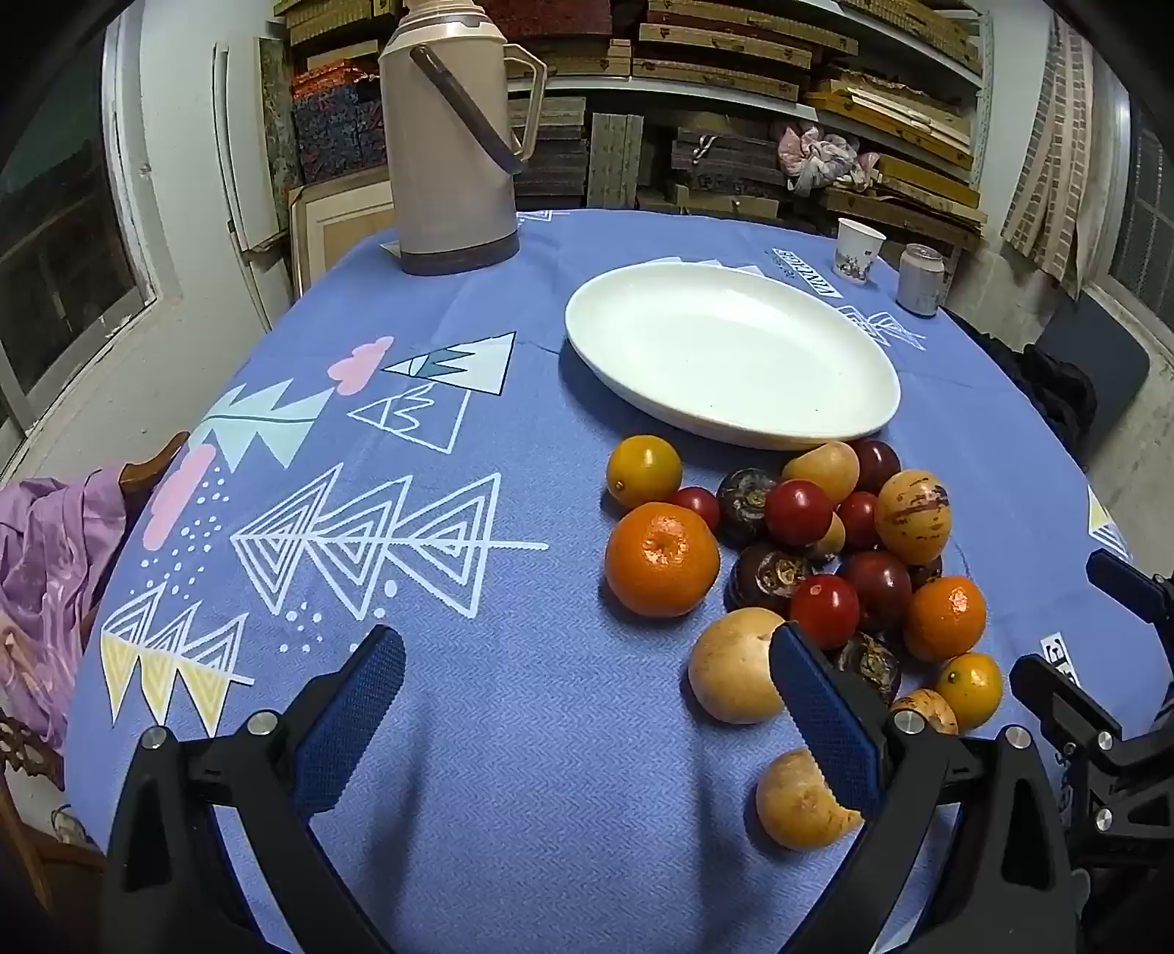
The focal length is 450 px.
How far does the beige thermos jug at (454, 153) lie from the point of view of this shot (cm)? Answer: Approximately 36.7cm
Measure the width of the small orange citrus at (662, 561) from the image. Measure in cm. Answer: Approximately 4.6cm
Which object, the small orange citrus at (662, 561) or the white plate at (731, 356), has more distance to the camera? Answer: The white plate
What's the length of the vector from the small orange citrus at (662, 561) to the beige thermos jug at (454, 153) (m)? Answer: Approximately 0.477m
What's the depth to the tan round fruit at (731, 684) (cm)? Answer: Approximately 14.5cm
